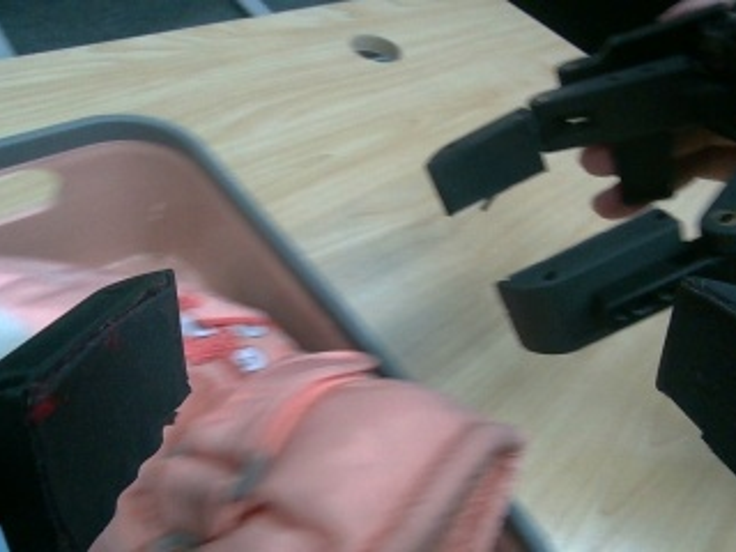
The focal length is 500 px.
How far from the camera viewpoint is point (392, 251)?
12.92 inches

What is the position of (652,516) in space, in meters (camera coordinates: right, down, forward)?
(0.147, 0.124, 0.254)

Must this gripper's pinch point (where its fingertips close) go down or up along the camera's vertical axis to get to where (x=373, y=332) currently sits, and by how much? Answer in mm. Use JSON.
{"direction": "down", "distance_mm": 25}

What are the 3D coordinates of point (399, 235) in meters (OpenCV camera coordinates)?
(0.021, -0.027, 0.338)

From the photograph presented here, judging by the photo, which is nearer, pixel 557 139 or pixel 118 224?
pixel 557 139

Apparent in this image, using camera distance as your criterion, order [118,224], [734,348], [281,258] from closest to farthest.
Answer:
[734,348], [281,258], [118,224]

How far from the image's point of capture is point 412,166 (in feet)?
1.264

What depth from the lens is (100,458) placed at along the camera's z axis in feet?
0.219

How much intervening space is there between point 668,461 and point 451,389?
0.422 ft

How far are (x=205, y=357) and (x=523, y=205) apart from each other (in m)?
0.289

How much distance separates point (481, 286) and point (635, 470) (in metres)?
0.135

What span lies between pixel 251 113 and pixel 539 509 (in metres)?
0.328

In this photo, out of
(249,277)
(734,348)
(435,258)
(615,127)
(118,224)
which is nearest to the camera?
(734,348)

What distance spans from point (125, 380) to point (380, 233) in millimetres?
271

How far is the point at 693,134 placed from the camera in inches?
6.46

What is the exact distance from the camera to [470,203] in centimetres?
17.9

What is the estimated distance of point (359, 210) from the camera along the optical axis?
0.345 metres

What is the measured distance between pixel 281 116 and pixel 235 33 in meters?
0.122

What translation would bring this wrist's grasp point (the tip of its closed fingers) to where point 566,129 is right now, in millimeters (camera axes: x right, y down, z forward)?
(59, -59, 61)

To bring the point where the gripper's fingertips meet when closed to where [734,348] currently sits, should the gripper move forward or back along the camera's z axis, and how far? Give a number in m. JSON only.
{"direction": "back", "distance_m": 0.042}

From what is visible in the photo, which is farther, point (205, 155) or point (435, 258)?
point (435, 258)

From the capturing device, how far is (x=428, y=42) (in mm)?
515

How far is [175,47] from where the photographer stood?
0.417m

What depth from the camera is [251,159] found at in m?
0.353

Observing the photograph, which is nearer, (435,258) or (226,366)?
(226,366)

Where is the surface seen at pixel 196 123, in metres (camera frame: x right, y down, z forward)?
(-0.125, -0.112, 0.365)

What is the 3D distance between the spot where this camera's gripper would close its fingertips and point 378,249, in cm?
21.5
